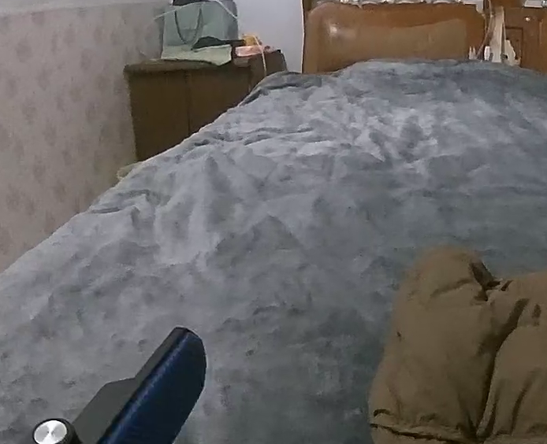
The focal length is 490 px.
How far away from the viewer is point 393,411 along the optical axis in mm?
228

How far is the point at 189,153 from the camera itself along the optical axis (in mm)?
1014

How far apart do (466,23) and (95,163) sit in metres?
1.75

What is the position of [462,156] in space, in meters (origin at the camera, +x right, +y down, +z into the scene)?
(0.387, -0.138, 0.952)

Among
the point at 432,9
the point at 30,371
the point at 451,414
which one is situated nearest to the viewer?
the point at 451,414

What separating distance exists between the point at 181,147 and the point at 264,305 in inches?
26.94

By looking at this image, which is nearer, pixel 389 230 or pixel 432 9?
pixel 389 230

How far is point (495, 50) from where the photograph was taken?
193.8cm

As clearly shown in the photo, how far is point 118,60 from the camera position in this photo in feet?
6.90

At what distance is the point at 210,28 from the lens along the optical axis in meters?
2.30

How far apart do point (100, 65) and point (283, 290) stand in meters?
1.81

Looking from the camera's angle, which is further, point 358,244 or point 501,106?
point 501,106

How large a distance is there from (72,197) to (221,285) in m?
1.54

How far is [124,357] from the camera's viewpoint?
41.6cm

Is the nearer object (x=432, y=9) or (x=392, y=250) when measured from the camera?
(x=392, y=250)

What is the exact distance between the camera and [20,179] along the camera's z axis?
156.5 cm

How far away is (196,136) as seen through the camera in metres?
1.19

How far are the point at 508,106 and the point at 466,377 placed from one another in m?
1.38

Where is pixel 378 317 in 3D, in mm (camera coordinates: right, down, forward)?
(100, 94, 462)

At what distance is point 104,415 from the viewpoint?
3.36 inches

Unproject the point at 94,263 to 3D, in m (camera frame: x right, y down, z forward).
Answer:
(-0.231, 0.051, 0.594)

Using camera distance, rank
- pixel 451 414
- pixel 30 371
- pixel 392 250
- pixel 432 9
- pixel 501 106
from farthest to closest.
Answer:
pixel 432 9 > pixel 501 106 > pixel 392 250 > pixel 30 371 > pixel 451 414

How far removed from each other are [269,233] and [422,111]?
885mm
